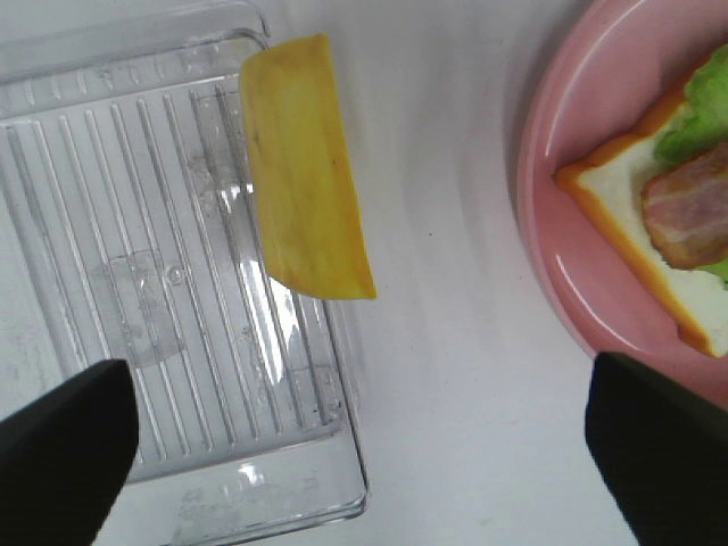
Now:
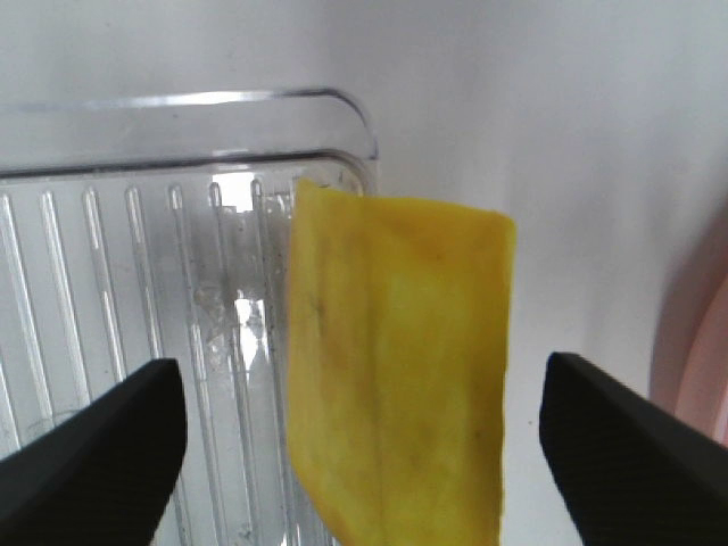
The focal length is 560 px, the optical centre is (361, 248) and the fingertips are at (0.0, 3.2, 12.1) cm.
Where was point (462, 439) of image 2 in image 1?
[328, 169]
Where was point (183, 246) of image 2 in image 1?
[177, 133]
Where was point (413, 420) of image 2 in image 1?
[305, 171]
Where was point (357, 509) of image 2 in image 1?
[295, 253]
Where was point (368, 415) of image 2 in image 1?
[287, 185]
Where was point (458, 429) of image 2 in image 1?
[325, 163]
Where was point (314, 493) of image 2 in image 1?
[277, 267]
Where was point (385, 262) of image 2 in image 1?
[274, 80]
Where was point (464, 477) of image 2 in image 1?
[333, 191]
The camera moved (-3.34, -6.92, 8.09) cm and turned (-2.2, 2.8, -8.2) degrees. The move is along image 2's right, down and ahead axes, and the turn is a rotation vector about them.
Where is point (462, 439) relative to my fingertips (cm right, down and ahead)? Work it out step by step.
In image 1: (328, 169)
Lens distortion: small
Without the rotation = (328, 169) rotated by (2.2, -2.8, 8.2) degrees = (314, 141)
Disparity in y = 141 - 439 = -298 px
Pixels from centre = 141 - 248 = -107 px
Depth = (focal length * move down - pixels from centre * move ahead) / disparity = (560 * (-6.92) - (-107) * 8.09) / (-298) = (-3875.2 - (-865.63)) / (-298) = -3009.57 / (-298) = 10.1 cm
Right of the camera = (x - centre x) * depth / focal length = (462 - 361) * 10.1 / 560 = 1.8 cm
Down from the camera = (y - centre y) * depth / focal length = (439 - 248) * 10.1 / 560 = 3.4 cm
From the fingertips = (right, down, depth) - fingertips = (1.8, 3.4, 10.1) - (0.0, 3.2, 12.1) = (1.8, 0.2, -2.0) cm
Between the fingers? yes
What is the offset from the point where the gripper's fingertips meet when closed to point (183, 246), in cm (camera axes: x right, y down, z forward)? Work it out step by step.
In image 1: (177, 133)
Lens distortion: small
Without the rotation = (177, 133) rotated by (2.2, -2.8, 8.2) degrees = (165, 80)
Disparity in y = 80 - 246 = -166 px
Pixels from centre = 80 - 248 = -168 px
Depth = (focal length * move down - pixels from centre * move ahead) / disparity = (560 * (-6.92) - (-168) * 8.09) / (-166) = (-3875.2 - (-1359.12)) / (-166) = -2516.08 / (-166) = 15.2 cm
Right of the camera = (x - centre x) * depth / focal length = (183 - 361) * 15.2 / 560 = -4.8 cm
Down from the camera = (y - centre y) * depth / focal length = (246 - 248) * 15.2 / 560 = -0.1 cm
From the fingertips = (right, down, depth) - fingertips = (-4.8, -0.1, 15.2) - (0.0, 3.2, 12.1) = (-4.8, -3.3, 3.1) cm
Between the fingers? no
